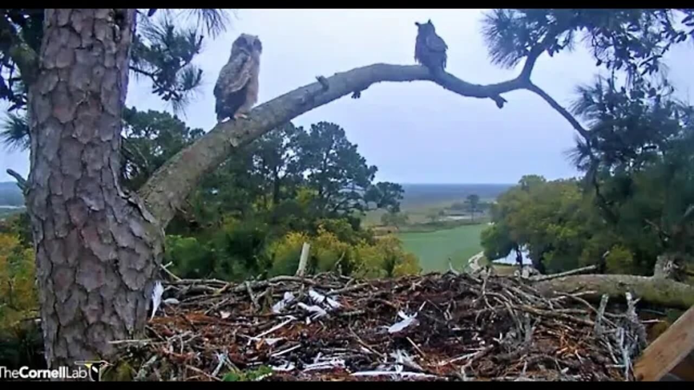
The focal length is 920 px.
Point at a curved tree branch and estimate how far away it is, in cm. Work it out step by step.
Position in the image: (291, 108)
Edges: (139, 192), (534, 56)
Size in the image = √((534 − 139)² + (192 − 56)²) = 418 px
Physical size ≈ 225.1 cm
Distance = focal length × physical size ÷ size in the image = 920 × 225.1 ÷ 418 = 495.4 cm
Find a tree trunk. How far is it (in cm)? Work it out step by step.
Position in the image: (85, 189)
Edges: (79, 12), (94, 356)
Size in the image = √((94 − 79)² + (356 − 12)²) = 344 px
Physical size ≈ 149.3 cm
Distance = focal length × physical size ÷ size in the image = 920 × 149.3 ÷ 344 = 399.3 cm
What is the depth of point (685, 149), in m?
4.936
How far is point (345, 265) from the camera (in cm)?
554.5
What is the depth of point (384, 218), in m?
4.993
